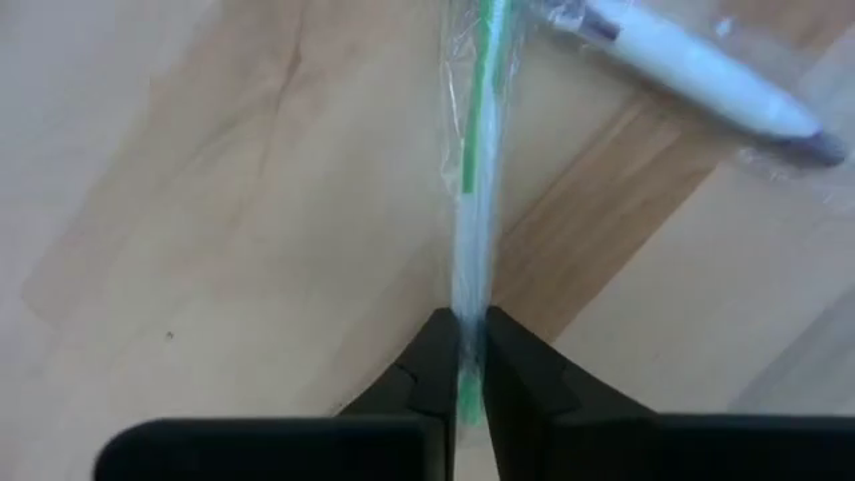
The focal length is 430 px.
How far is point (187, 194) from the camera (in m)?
0.125
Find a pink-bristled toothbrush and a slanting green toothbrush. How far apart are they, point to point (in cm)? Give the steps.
Pink-bristled toothbrush: at (643, 39), depth: about 9.9 cm
Slanting green toothbrush: at (494, 40), depth: about 10.8 cm
Difference across the image: about 3.3 cm
Depth difference = 10.8 - 9.9 = 0.9 cm
Straight-line distance = sqrt(difference across the image^2 + depth difference^2) = sqrt(3.3^2 + 0.9^2) = 3.4 cm
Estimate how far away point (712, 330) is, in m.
0.110
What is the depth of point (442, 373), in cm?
7.1
